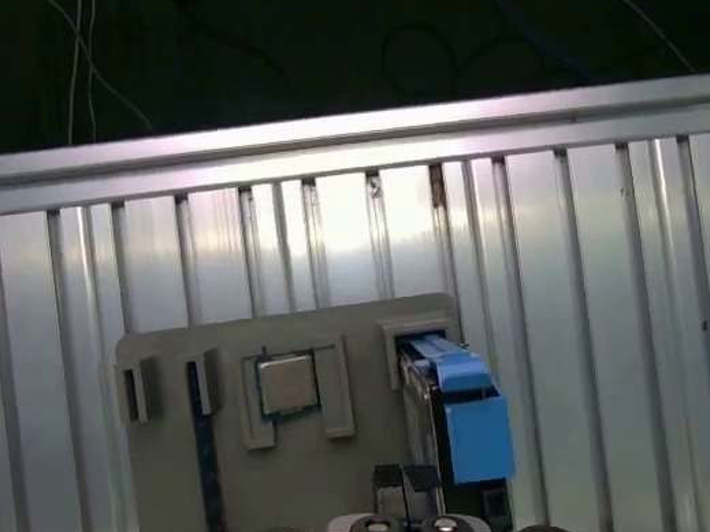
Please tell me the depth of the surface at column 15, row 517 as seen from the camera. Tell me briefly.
In camera coordinates, the surface at column 15, row 517 has a depth of 13.1 inches.
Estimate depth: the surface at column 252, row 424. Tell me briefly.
The estimated depth of the surface at column 252, row 424 from the camera is 12.6 inches.
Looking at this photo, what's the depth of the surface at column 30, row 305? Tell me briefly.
The surface at column 30, row 305 sits 13.4 inches from the camera.
